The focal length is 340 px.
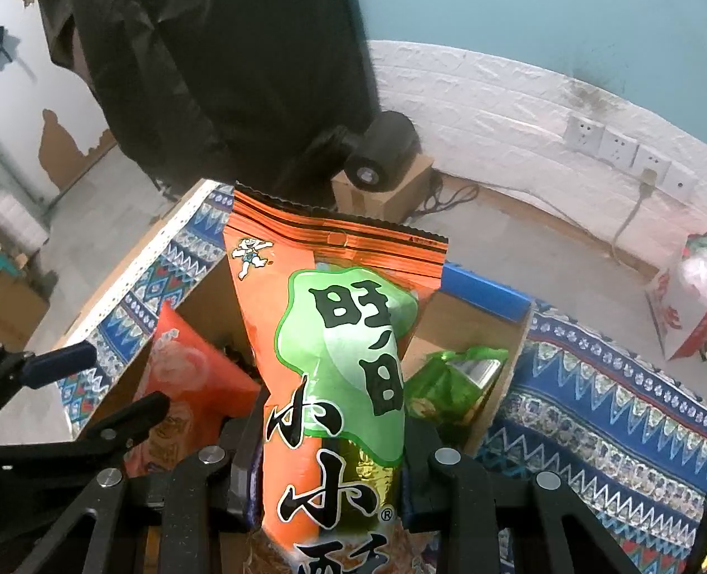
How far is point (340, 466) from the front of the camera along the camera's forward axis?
69 millimetres

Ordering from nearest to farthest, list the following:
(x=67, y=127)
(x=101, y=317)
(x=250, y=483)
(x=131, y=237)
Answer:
1. (x=250, y=483)
2. (x=101, y=317)
3. (x=131, y=237)
4. (x=67, y=127)

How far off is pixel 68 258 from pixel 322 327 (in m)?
1.718

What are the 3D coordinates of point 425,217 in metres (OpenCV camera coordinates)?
(0.194, -0.185, 0.897)

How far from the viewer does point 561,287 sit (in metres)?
0.718

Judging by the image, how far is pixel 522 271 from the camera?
0.761 metres

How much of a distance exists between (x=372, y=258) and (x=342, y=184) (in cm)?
77.8

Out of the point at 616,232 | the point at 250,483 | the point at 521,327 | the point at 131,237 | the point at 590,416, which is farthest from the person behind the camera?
the point at 131,237

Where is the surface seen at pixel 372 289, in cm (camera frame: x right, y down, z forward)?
(0.6, 0.1, 9.9)

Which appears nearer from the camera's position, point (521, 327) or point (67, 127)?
point (521, 327)

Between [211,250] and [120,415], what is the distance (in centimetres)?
34.1

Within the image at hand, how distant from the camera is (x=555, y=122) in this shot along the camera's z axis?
1.980 ft

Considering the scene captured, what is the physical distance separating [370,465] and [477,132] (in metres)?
0.869

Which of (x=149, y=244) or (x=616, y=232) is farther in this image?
(x=616, y=232)

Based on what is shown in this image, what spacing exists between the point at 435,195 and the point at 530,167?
11.26 inches

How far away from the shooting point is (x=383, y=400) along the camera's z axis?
80mm

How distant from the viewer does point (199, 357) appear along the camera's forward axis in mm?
183

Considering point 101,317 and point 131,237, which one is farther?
point 131,237

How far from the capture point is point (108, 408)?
0.658 feet

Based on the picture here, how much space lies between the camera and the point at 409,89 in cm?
77.2

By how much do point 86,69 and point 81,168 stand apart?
5.189 feet

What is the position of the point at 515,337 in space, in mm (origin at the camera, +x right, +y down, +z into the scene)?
(111, 33, 215)

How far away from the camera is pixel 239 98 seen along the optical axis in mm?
541
